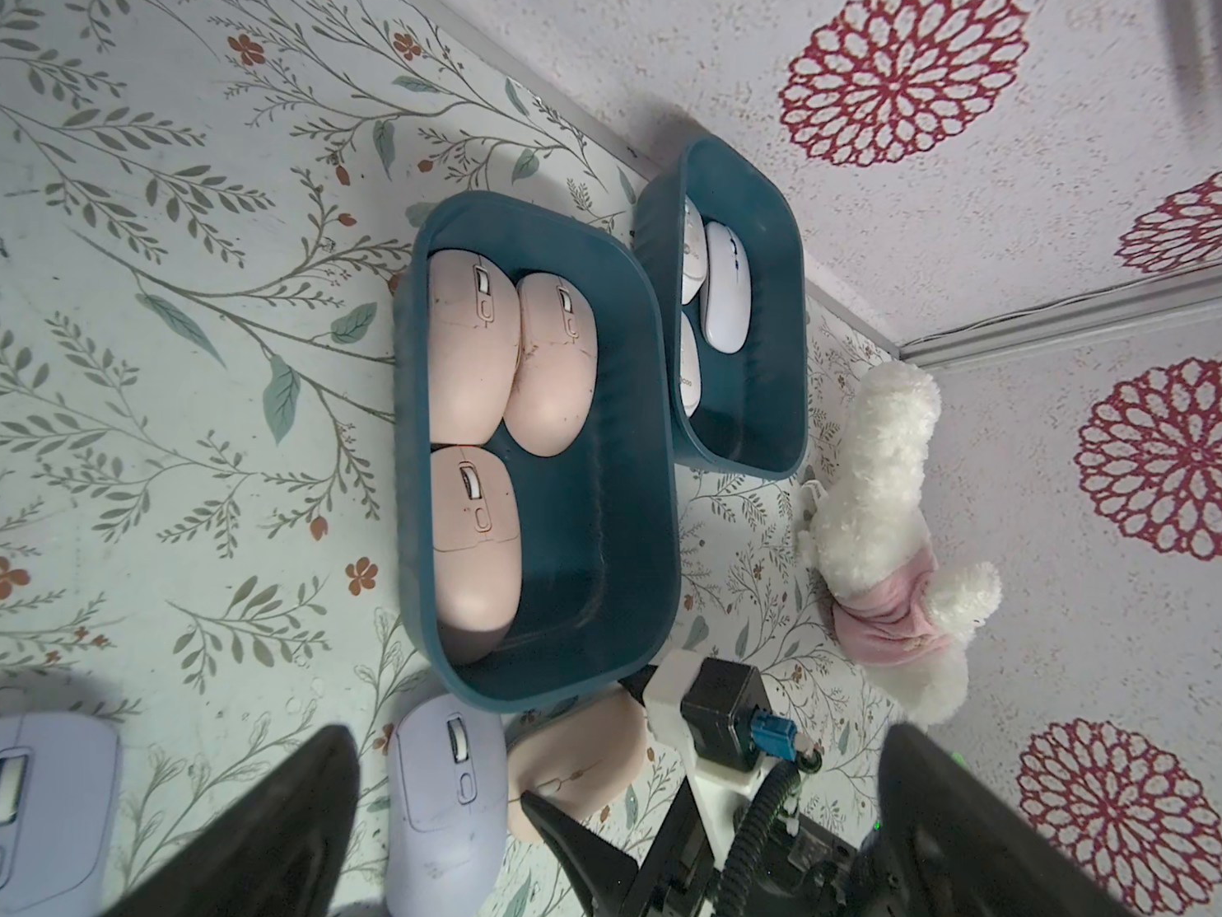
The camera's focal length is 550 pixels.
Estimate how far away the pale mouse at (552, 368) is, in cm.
33.8
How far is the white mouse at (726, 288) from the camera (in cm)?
48.6
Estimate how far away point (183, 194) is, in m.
0.257
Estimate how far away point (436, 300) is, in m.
0.295
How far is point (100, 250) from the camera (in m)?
0.235
